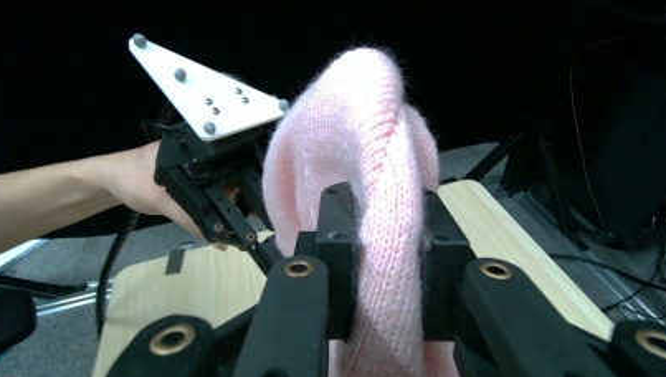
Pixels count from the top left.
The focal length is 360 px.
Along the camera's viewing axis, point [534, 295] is 6.1 centimeters out.
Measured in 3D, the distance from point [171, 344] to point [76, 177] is 30.3 centimeters.
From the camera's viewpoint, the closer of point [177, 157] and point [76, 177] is point [177, 157].
